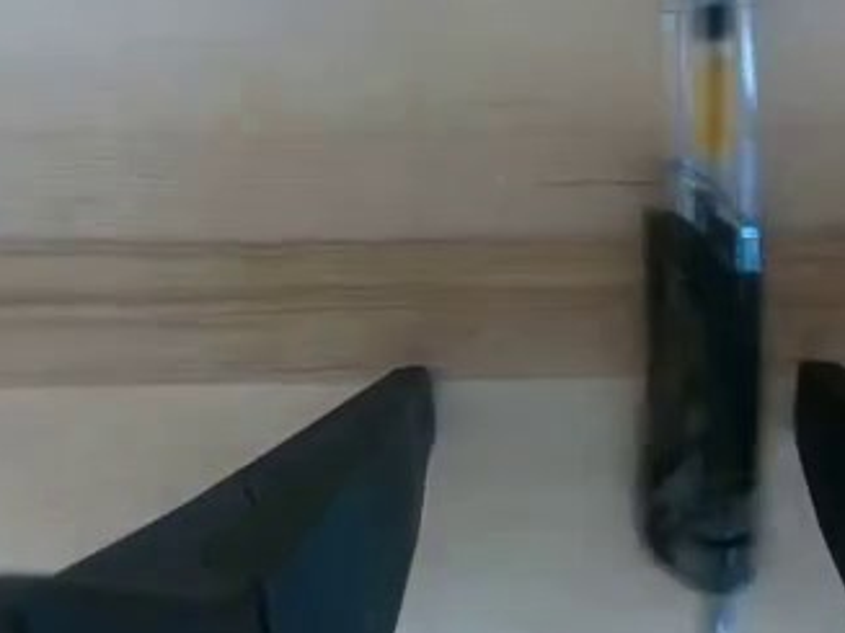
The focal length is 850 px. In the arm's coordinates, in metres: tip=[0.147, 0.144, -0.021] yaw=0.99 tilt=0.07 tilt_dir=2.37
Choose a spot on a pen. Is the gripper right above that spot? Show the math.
Pen: at (701, 300)
Spot straight below the gripper: (614, 396)
Error right in the picture ≈ 0.010 m
Error up in the picture ≈ 0.016 m
Picture right, in the arm's axes = (cos(yaw), sin(yaw)) = (cos(0.99), sin(0.99)) = (0.549, 0.836)
Picture up, in the arm's axes = (-sin(yaw), cos(yaw)) = (-0.836, 0.549)
Move = error right × picture right + error up × picture up = 0.010 × (0.549, 0.836) + 0.016 × (-0.836, 0.549) = (-0.008, 0.017) m
Goal = tip + move = (0.147, 0.144) + (-0.008, 0.017) = (0.139, 0.161) m
Length of the move = √((-0.008)² + 0.017²) = 0.019 m
Lined up (within 0.02 m)? 0.019 < 0.02, so yes
